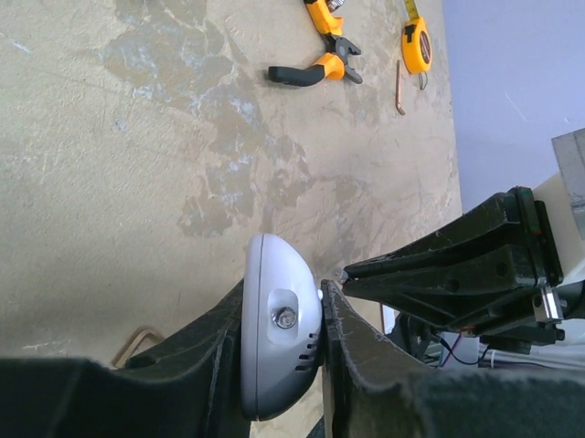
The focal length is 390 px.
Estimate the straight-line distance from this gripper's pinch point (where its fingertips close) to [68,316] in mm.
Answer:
92

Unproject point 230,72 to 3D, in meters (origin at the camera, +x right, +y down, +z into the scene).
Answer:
(-0.037, -0.089, 0.239)

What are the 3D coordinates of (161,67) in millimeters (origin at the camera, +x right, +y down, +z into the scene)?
(-66, -76, 200)

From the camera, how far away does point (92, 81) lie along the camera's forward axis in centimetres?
17.2

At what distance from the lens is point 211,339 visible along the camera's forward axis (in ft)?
0.284

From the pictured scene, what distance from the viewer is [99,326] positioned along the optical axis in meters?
0.172

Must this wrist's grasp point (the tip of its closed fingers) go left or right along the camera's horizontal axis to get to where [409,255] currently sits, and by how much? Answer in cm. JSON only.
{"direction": "right", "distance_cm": 7.8}

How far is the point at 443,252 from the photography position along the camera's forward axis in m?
0.241

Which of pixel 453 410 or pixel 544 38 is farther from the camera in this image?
pixel 544 38

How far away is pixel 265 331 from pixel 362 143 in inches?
12.44

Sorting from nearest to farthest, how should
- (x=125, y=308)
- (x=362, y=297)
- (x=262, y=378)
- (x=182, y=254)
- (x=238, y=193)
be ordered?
1. (x=262, y=378)
2. (x=125, y=308)
3. (x=182, y=254)
4. (x=238, y=193)
5. (x=362, y=297)

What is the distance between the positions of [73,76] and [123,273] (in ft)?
0.283

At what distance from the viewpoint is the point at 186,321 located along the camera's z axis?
20.9 cm

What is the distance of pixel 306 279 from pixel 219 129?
15.5 centimetres

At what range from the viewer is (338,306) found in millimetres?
111

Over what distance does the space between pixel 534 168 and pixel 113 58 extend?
0.704 metres

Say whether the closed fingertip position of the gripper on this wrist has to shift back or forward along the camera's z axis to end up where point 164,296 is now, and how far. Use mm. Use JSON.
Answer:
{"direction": "forward", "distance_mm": 50}

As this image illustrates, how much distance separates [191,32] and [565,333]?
46.5 centimetres

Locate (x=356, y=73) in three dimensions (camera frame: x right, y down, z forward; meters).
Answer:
(0.058, -0.130, 0.349)

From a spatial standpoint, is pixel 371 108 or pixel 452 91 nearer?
pixel 371 108

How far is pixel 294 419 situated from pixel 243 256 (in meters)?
0.131

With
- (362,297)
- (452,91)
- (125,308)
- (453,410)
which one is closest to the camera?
(453,410)

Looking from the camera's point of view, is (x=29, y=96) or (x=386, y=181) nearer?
(x=29, y=96)

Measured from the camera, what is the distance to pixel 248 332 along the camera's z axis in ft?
0.297

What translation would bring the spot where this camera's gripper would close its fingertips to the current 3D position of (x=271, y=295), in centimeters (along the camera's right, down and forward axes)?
(-0.4, -0.8, -5.6)

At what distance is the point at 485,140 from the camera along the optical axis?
70.0 centimetres

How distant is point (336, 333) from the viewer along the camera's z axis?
92 millimetres
